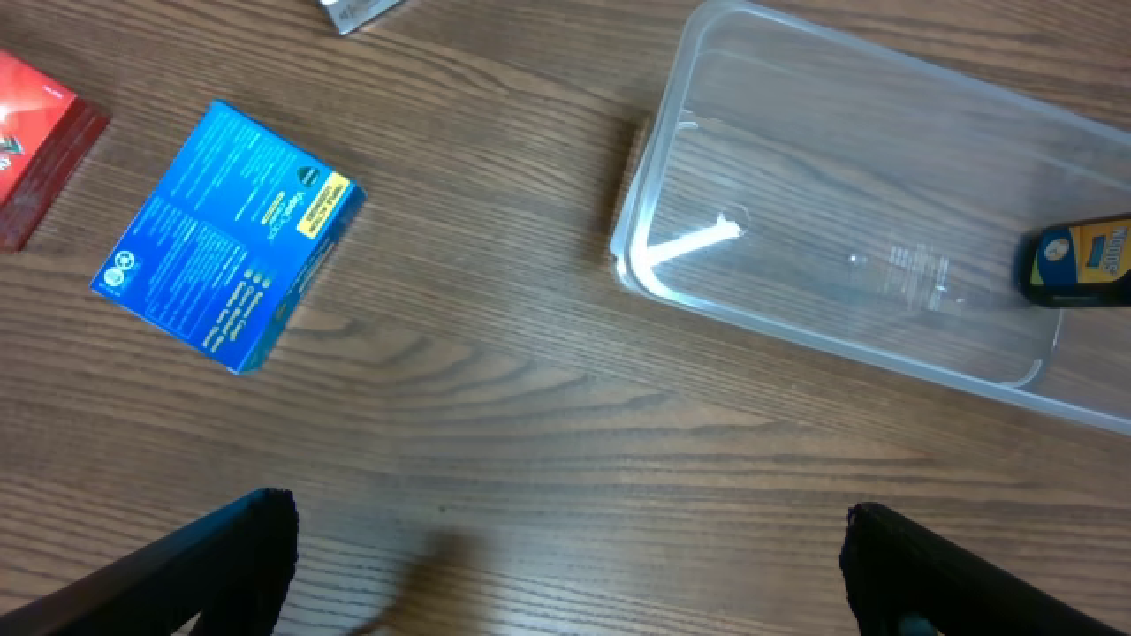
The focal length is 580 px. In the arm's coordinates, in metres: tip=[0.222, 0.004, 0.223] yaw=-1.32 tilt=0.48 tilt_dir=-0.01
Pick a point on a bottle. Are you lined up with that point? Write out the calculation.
Bottle: pixel (1073, 267)
Where the gripper would land: (509, 383)
Gap right in the image: about 0.323 m
Gap up in the image: about 0.070 m
Image right, in the arm's axes = (cos(yaw), sin(yaw)) = (cos(-1.32), sin(-1.32)) = (0.248, -0.969)
Image up, in the arm's axes = (-sin(yaw), cos(yaw)) = (0.969, 0.248)
Move = gap right * image right + gap up * image up = 0.323 * (0.248, -0.969) + 0.070 * (0.969, 0.248) = (0.148, -0.296) m
Target = tip + move = (0.222, 0.004) + (0.148, -0.296) = (0.370, -0.292) m
Length of the move = sqrt(0.148^2 + (-0.296)^2) = 0.331 m
Lined up (within 0.02 m)? 0.331 >= 0.02, so no
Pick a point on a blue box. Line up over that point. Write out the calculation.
Blue box: pixel (241, 221)
Where the gripper would land: (509, 383)
Gap right in the image: about -0.134 m
Gap up in the image: about 0.082 m
Image right, in the arm's axes = (cos(yaw), sin(yaw)) = (cos(-1.32), sin(-1.32)) = (0.248, -0.969)
Image up, in the arm's axes = (-sin(yaw), cos(yaw)) = (0.969, 0.248)
Move = gap right * image right + gap up * image up = -0.134 * (0.248, -0.969) + 0.082 * (0.969, 0.248) = (0.046, 0.150) m
Target = tip + move = (0.222, 0.004) + (0.046, 0.150) = (0.268, 0.154) m
Length of the move = sqrt(0.046^2 + 0.150^2) = 0.157 m
Lined up before moving (within 0.02 m)? 0.157 >= 0.02, so no
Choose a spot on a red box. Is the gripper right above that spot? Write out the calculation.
Red box: pixel (53, 124)
Where the gripper would land: (509, 383)
Gap right in the image: about -0.219 m
Gap up in the image: about 0.125 m
Image right, in the arm's axes = (cos(yaw), sin(yaw)) = (cos(-1.32), sin(-1.32)) = (0.248, -0.969)
Image up, in the arm's axes = (-sin(yaw), cos(yaw)) = (0.969, 0.248)
Move = gap right * image right + gap up * image up = -0.219 * (0.248, -0.969) + 0.125 * (0.969, 0.248) = (0.067, 0.243) m
Target = tip + move = (0.222, 0.004) + (0.067, 0.243) = (0.289, 0.247) m
Length of the move = sqrt(0.067^2 + 0.243^2) = 0.252 m
Lined up (within 0.02 m)? 0.252 >= 0.02, so no
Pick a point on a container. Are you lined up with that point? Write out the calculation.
Container: pixel (850, 177)
Where the gripper would land: (509, 383)
Gap right in the image: about 0.207 m
Gap up in the image: about 0.127 m
Image right, in the arm's axes = (cos(yaw), sin(yaw)) = (cos(-1.32), sin(-1.32)) = (0.248, -0.969)
Image up, in the arm's axes = (-sin(yaw), cos(yaw)) = (0.969, 0.248)
Move = gap right * image right + gap up * image up = 0.207 * (0.248, -0.969) + 0.127 * (0.969, 0.248) = (0.174, -0.169) m
Target = tip + move = (0.222, 0.004) + (0.174, -0.169) = (0.396, -0.165) m
Length of the move = sqrt(0.174^2 + (-0.169)^2) = 0.243 m
Lined up (within 0.02 m)? 0.243 >= 0.02, so no
